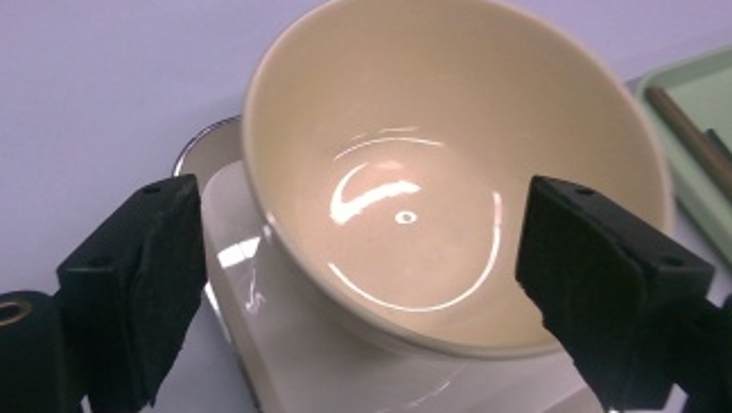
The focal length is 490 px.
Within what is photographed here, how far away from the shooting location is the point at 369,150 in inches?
7.75

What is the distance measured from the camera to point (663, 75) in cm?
26.1

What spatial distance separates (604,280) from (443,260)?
4.36 inches

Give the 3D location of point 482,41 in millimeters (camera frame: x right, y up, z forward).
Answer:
(41, 58, 180)

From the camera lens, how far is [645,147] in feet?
0.496

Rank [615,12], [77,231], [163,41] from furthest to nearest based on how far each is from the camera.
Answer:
1. [615,12]
2. [163,41]
3. [77,231]

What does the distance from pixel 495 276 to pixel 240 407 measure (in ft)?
0.342

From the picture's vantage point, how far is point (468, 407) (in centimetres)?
17.0

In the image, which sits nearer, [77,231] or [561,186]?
[561,186]

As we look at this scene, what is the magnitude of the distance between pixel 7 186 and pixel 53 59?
6.4 centimetres

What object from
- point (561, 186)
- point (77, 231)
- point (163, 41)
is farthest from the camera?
point (163, 41)

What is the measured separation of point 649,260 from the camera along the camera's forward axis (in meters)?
0.077

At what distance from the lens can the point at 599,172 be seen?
16.2cm

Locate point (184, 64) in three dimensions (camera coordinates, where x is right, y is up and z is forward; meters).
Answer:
(-0.082, 0.064, 0.219)

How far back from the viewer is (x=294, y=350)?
0.551ft

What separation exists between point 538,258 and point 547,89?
0.092m

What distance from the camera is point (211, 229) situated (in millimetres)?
183

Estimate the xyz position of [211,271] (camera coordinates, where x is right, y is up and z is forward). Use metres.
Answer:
(-0.057, -0.024, 0.174)

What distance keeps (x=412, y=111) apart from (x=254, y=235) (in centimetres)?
7.8

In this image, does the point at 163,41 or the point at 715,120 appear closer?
the point at 163,41

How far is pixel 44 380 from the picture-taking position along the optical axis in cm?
5.6

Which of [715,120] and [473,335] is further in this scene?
[715,120]

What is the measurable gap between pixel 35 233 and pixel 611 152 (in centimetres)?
19.9
